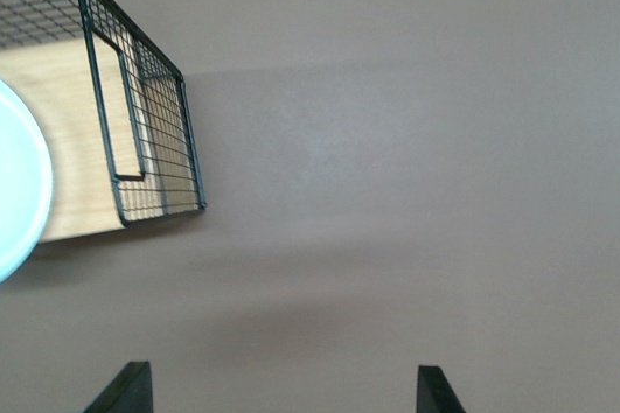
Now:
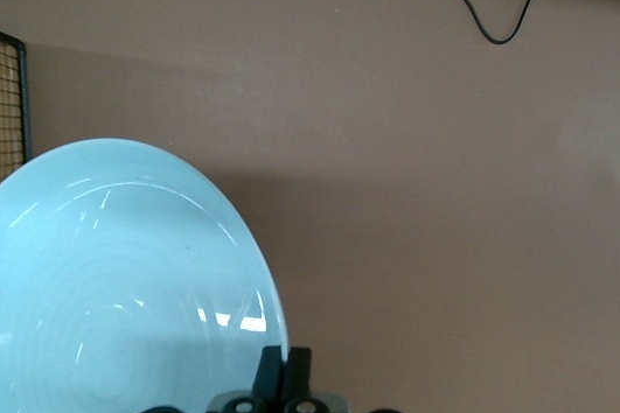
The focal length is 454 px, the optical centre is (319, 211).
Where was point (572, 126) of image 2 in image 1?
out of view
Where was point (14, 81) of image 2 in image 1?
[180, 111]
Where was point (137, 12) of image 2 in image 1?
[281, 21]
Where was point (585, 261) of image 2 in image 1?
out of view
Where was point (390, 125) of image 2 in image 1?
[551, 76]
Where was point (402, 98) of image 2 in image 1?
[557, 46]
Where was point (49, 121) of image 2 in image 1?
[214, 146]
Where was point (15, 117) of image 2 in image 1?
[185, 146]
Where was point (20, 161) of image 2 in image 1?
[195, 190]
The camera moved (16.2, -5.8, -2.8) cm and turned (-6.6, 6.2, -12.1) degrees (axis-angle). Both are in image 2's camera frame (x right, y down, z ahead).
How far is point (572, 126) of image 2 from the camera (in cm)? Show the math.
Same point in image 1: out of view, so can't triangulate
Depth by eye ≈ 60.6 cm
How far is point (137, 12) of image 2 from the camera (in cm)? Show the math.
Same point in image 1: (281, 21)
Lens distortion: small
With the camera's turn undone = (281, 21) rotated by (6.6, -6.2, 12.1) degrees = (277, -55)
Disparity in x = 277 - 137 = 140 px
Pixels from centre = 277 - 319 = -42 px
Depth = (focal length * move right - pixels from centre * move ahead) / disparity = (454 * 16.2 - (-42) * (-2.8)) / 140 = (7354.8 - 117.6) / 140 = 7237.2 / 140 = 51.7 cm
